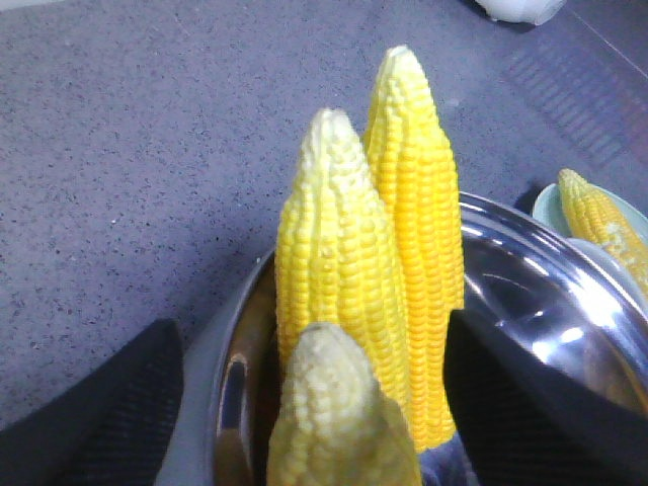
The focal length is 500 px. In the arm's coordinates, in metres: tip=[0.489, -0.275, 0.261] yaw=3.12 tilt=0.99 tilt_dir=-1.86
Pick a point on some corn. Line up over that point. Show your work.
Corn: at (338, 272)
Spot straight below the gripper: (315, 351)
Error right in the image ≈ 0.014 m
Error up in the image ≈ 0.032 m
Image right, in the arm's axes = (cos(yaw), sin(yaw)) = (cos(3.12), sin(3.12)) = (-1.000, 0.022)
Image up, in the arm's axes = (-sin(yaw), cos(yaw)) = (-0.022, -1.000)
Move = error right × image right + error up × image up = 0.014 × (-1.000, 0.022) + 0.032 × (-0.022, -1.000) = (-0.015, -0.032) m
New position = tip + move = (0.489, -0.275) + (-0.015, -0.032) = (0.474, -0.307) m
Distance to move = √((-0.015)² + (-0.032)²) = 0.035 m
Lined up before moving (within 0.02 m)? 0.035 ≥ 0.02, so no
